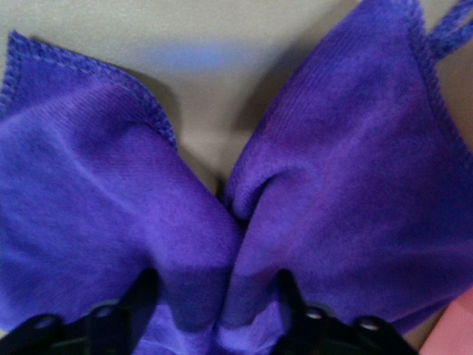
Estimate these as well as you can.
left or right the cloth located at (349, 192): right
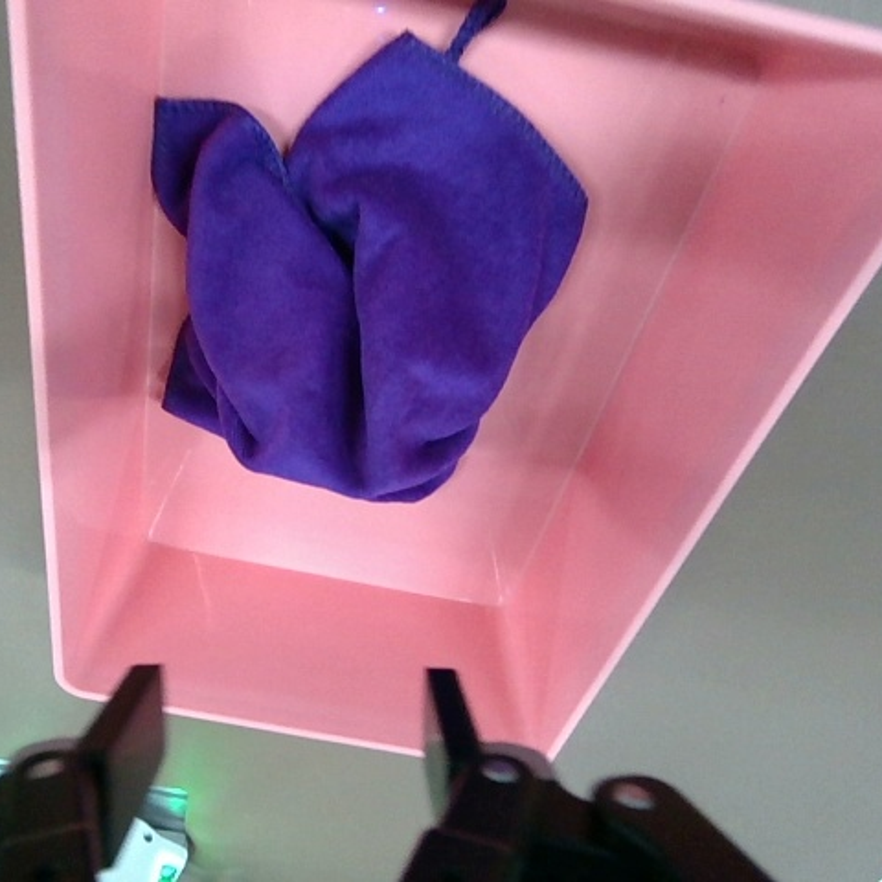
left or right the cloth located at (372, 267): right
